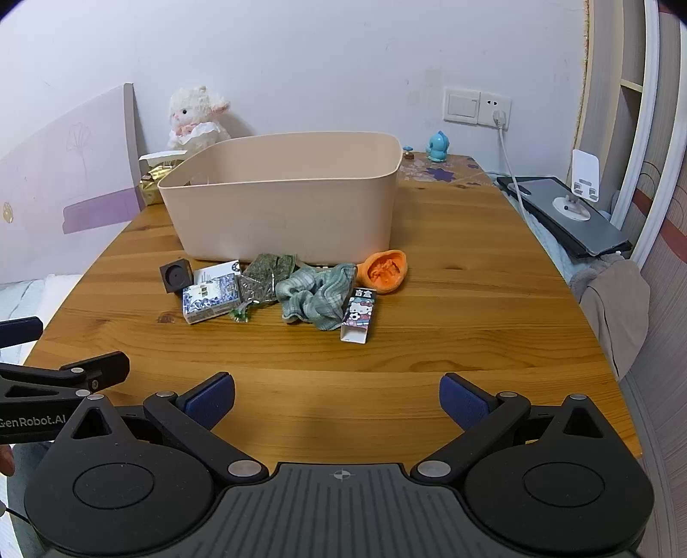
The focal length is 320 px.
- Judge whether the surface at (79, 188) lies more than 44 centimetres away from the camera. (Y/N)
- Y
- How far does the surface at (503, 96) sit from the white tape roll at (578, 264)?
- I can't spot any white tape roll.
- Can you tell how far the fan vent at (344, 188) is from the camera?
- I can't spot any fan vent.
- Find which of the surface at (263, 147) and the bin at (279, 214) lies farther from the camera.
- the surface at (263, 147)
